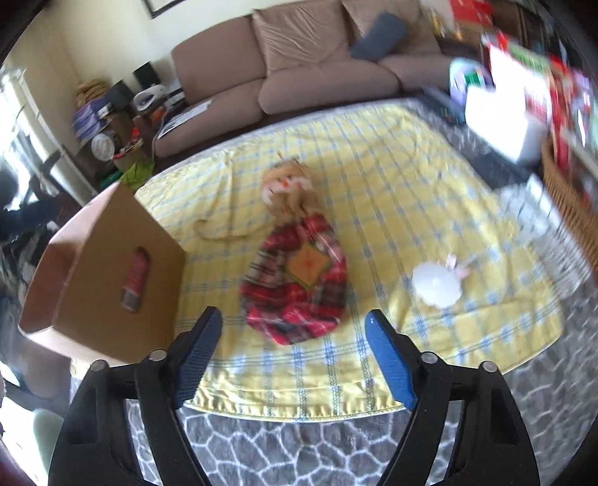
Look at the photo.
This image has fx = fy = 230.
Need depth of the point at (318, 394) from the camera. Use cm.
17.0 centimeters

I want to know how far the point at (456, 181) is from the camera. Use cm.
25.8 centimeters

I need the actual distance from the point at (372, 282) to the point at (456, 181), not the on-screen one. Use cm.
20.5 centimeters

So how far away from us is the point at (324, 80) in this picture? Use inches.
30.7 inches

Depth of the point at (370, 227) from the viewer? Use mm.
260 millimeters

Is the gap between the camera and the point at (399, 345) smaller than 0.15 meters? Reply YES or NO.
YES

